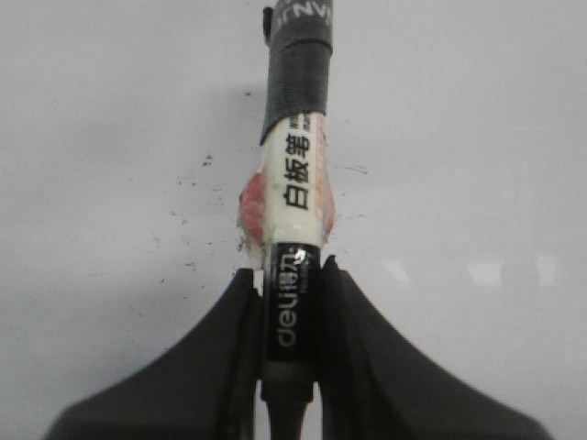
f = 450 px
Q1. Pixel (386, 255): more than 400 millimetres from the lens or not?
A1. No.

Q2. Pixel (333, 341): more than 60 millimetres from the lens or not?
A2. Yes.

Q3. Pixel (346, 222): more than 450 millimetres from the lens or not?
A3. No.

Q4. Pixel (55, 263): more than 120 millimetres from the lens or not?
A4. Yes.

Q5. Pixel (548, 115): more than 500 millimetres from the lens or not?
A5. No.

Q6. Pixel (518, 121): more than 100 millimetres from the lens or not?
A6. Yes.

